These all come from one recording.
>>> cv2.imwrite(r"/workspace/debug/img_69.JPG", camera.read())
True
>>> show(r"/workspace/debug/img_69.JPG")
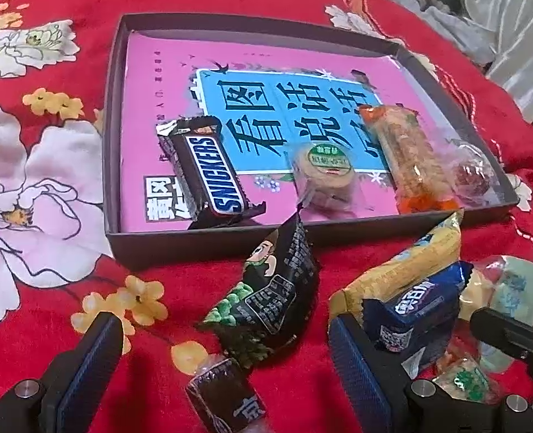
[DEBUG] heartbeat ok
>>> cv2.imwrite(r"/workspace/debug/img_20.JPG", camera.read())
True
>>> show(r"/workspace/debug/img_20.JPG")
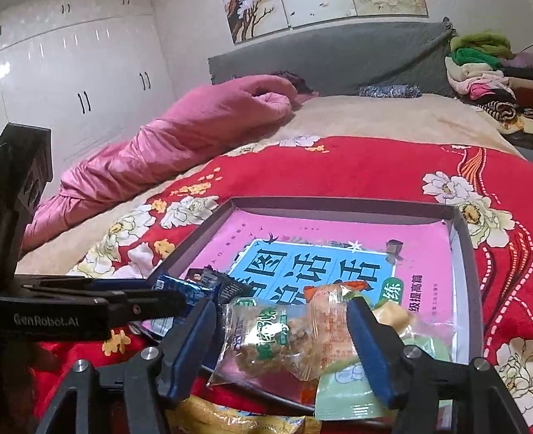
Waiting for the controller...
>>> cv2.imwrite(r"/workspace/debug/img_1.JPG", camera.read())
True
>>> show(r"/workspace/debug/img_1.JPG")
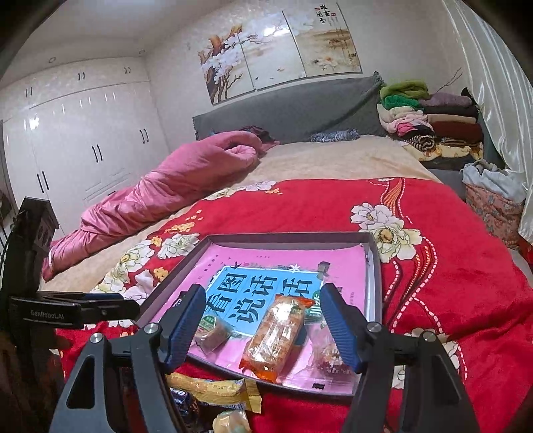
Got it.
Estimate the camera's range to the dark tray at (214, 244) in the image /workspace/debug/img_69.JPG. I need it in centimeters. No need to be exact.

15 centimeters

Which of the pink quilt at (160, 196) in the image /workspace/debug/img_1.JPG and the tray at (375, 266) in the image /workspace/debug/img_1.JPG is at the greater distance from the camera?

the pink quilt

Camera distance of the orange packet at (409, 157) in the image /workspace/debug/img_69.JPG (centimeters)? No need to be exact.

22 centimeters

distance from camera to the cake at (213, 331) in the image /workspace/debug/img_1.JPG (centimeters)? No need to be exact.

20 centimeters

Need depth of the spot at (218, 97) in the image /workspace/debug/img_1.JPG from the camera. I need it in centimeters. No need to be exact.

208 centimeters

